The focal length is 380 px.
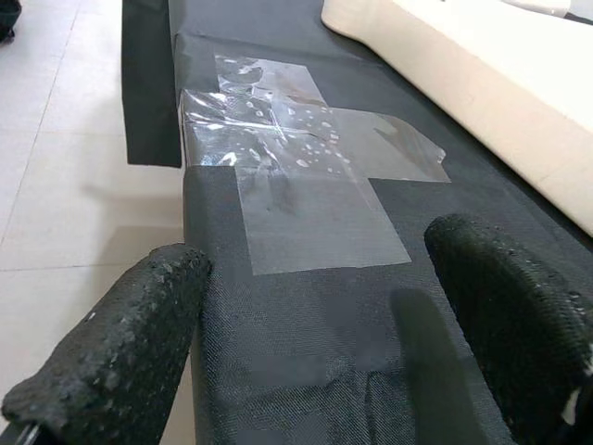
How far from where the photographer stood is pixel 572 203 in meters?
0.191

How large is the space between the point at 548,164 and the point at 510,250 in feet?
0.507

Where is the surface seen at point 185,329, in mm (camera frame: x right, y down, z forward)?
(-27, 24, 85)

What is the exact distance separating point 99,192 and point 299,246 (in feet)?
3.234

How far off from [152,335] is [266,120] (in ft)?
0.445

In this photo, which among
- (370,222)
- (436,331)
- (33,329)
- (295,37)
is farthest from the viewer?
(33,329)

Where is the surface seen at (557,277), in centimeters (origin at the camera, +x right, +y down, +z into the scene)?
(4.5, 1.0, 6.6)

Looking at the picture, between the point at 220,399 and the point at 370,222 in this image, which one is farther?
the point at 370,222

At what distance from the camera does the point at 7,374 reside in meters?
0.667

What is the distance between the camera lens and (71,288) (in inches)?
31.42

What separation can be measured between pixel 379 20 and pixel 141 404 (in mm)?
294

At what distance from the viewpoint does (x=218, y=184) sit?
140mm

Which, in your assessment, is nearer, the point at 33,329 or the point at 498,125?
the point at 498,125

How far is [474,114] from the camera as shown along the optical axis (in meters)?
0.226

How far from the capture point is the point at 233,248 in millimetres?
120

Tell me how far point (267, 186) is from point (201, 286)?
0.059m

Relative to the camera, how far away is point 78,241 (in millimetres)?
866

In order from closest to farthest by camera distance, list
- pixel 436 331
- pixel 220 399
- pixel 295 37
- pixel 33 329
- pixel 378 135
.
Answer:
pixel 220 399
pixel 436 331
pixel 378 135
pixel 295 37
pixel 33 329

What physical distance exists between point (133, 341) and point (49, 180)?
1086 mm

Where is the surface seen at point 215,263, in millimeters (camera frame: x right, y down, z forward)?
(-26, 13, 114)

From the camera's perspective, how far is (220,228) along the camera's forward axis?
0.409 ft

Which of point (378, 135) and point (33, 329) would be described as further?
point (33, 329)

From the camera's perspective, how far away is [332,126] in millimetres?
195
